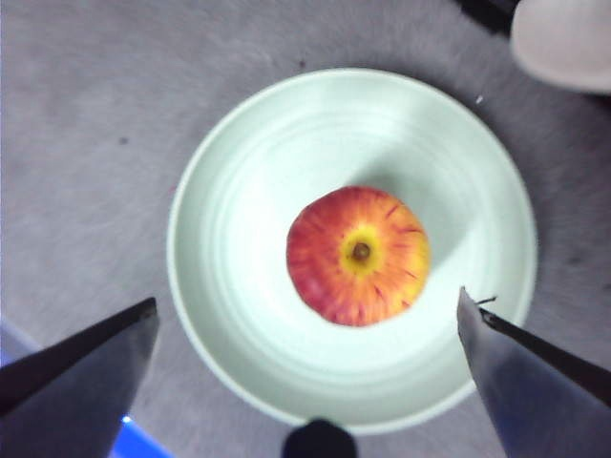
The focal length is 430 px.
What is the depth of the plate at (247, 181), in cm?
23.7
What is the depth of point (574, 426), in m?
0.086
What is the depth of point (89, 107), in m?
0.276
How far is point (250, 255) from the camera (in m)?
0.264
